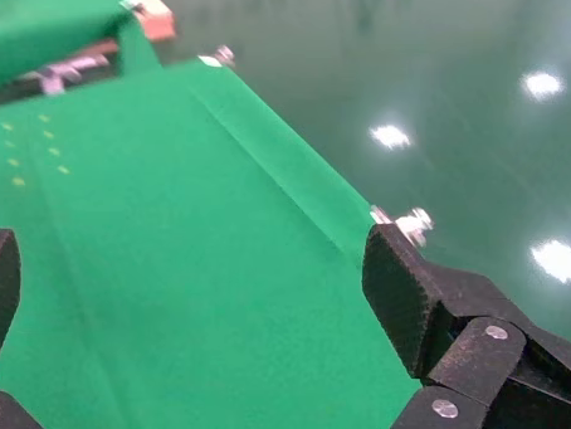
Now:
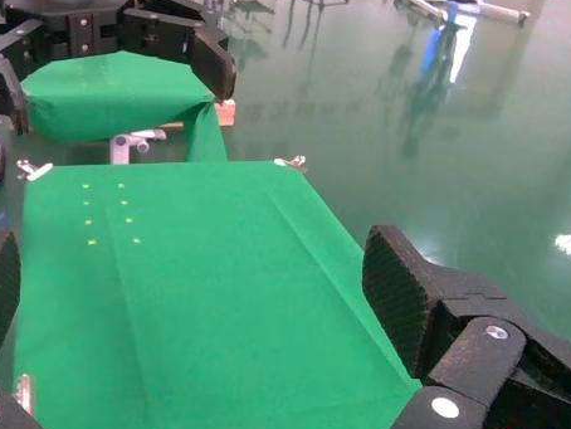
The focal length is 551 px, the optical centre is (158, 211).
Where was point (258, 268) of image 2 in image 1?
[194, 175]
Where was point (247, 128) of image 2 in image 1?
[196, 36]
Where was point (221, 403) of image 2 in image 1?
[165, 318]
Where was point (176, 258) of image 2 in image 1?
[108, 182]
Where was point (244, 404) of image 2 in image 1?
[188, 315]
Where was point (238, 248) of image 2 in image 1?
[171, 158]
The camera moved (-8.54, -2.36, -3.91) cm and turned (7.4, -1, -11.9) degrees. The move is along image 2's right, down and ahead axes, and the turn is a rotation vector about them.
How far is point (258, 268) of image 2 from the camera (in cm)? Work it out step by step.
Same point in image 1: (194, 175)
Lens distortion: small
With the camera's turn undone = (194, 175) rotated by (-7.4, 1, 11.9) degrees = (203, 255)
Parallax in x = 203 - 258 = -55 px
Pixels from centre = 203 - 158 = 45 px
Depth = (focal length × move right - pixels from centre × move ahead) / parallax = (551 × (-8.54) - 45 × (-3.91)) / (-55) = (-4705.54 - (-175.95)) / (-55) = -4529.59 / (-55) = 82.4 cm
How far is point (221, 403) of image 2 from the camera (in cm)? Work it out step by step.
Same point in image 1: (165, 318)
Lens distortion: small
With the camera's turn undone = (165, 318) rotated by (-7.4, 1, 11.9) degrees = (144, 394)
Parallax in x = 144 - 221 = -77 px
Pixels from centre = 144 - 158 = -14 px
Depth = (focal length × move right - pixels from centre × move ahead) / parallax = (551 × (-8.54) - (-14) × (-3.91)) / (-77) = (-4705.54 - 54.74) / (-77) = -4760.28 / (-77) = 61.8 cm
